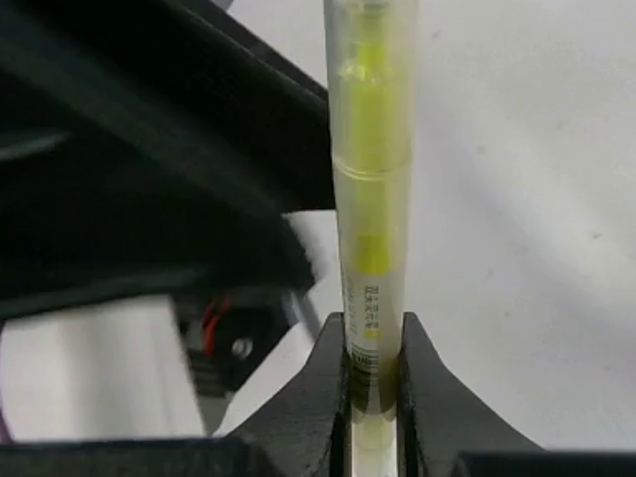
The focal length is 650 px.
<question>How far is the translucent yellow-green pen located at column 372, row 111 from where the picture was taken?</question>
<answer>Around 7.9 cm.</answer>
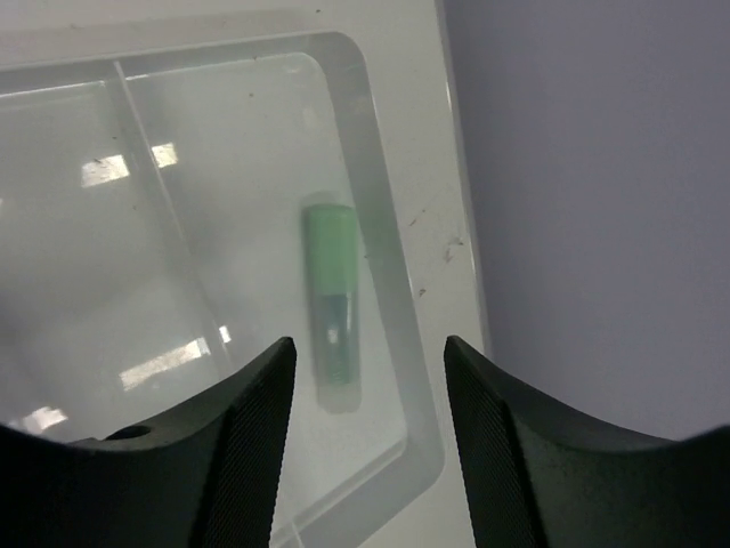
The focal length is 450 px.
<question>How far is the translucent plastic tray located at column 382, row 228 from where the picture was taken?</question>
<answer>Around 24.2 cm.</answer>
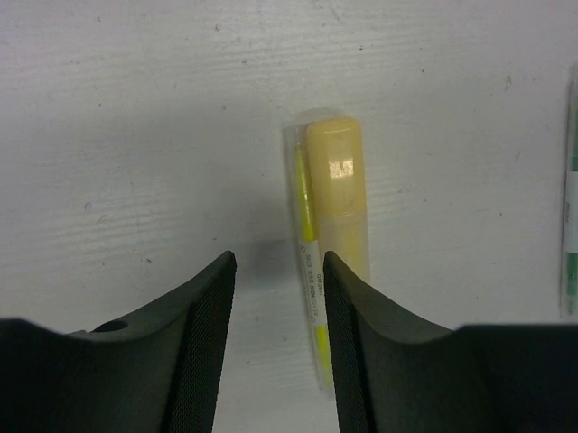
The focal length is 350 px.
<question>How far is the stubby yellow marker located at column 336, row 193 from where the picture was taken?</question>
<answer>Around 15.4 cm.</answer>
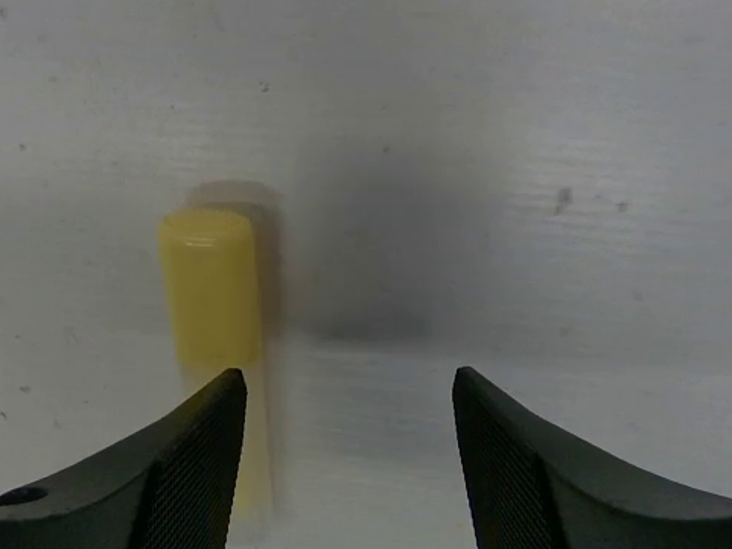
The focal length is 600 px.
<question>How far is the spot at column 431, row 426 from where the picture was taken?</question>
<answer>Around 18.2 cm.</answer>
